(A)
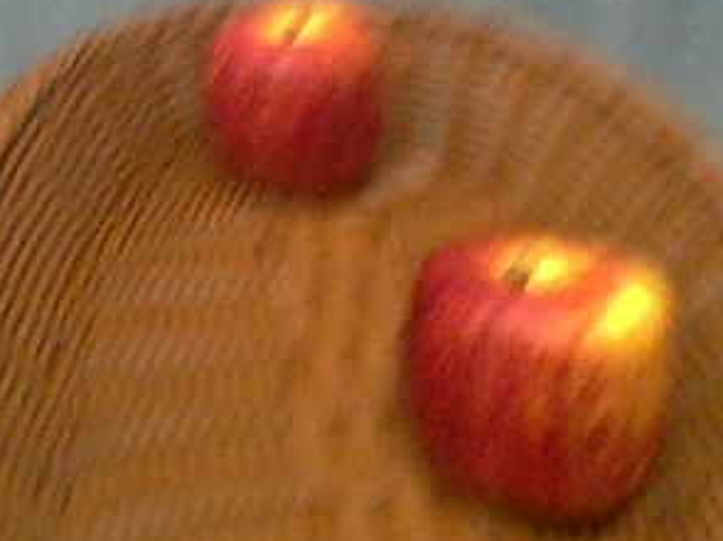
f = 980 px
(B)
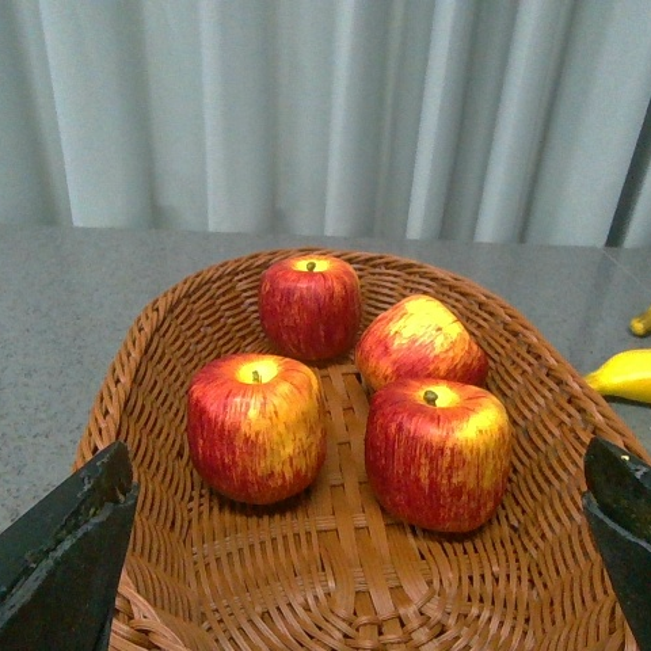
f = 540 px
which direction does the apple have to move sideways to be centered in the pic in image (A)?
Left.

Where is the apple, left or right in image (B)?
Right.

